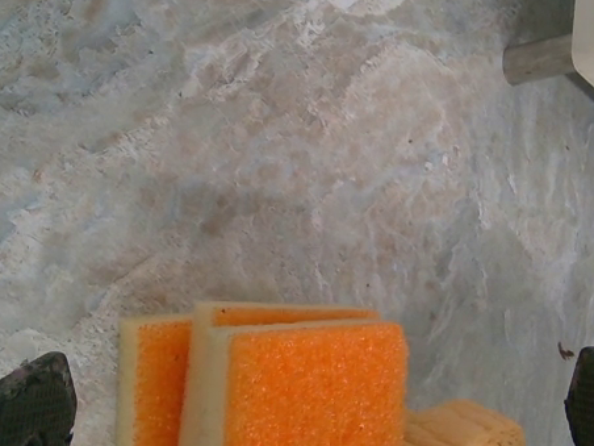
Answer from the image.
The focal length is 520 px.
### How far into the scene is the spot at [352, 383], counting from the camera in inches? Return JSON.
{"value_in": 6.4}

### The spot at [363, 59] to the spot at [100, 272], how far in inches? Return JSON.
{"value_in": 6.3}

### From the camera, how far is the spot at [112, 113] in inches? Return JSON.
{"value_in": 7.1}

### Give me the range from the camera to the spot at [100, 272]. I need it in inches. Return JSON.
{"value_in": 7.0}

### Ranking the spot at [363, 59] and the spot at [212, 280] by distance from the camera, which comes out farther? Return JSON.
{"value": "spot at [363, 59]"}

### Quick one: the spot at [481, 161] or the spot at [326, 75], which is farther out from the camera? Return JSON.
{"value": "spot at [481, 161]"}

